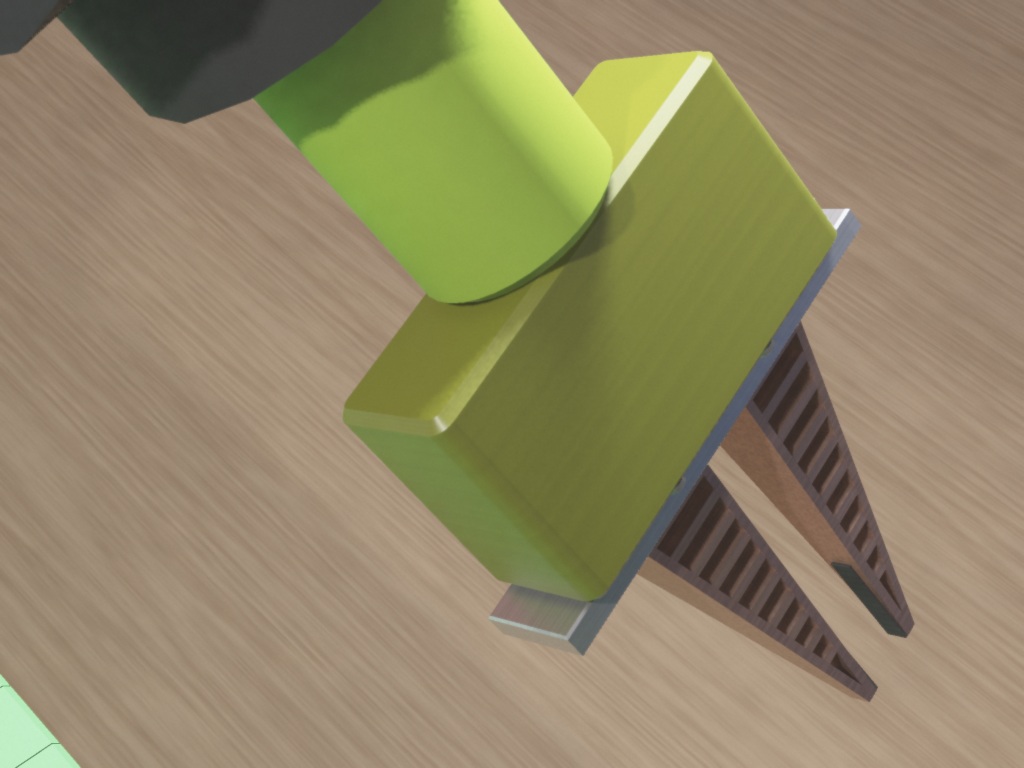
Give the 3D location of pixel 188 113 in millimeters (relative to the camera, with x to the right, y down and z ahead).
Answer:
(-51, -42, 296)

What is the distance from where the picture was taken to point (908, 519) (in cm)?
141.6

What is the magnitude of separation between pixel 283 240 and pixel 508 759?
1.792ft

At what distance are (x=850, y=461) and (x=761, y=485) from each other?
1.9cm

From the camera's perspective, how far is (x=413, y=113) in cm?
30.6

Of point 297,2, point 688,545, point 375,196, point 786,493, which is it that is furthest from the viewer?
point 786,493

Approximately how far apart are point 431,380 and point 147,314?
4.129 feet

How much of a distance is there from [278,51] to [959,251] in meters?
1.403

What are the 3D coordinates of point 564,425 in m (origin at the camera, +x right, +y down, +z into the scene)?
(0.009, 0.007, 0.331)

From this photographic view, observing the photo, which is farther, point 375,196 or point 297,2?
point 375,196

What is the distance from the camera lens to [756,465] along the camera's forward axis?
15.26 inches

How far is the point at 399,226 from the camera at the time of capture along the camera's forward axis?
1.055 ft

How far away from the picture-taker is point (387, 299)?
1567mm

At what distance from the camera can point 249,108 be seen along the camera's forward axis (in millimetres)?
1736

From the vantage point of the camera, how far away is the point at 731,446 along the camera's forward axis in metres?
0.387

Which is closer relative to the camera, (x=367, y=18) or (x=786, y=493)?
(x=367, y=18)

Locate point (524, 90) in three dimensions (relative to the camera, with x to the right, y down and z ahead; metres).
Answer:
(0.002, -0.049, 0.316)

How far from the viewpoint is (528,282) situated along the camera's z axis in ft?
1.079

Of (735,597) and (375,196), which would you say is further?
(735,597)

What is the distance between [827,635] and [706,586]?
0.136 ft

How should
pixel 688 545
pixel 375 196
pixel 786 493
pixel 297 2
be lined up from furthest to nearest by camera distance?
pixel 786 493
pixel 688 545
pixel 375 196
pixel 297 2

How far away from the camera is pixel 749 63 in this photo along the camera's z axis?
1.795 metres
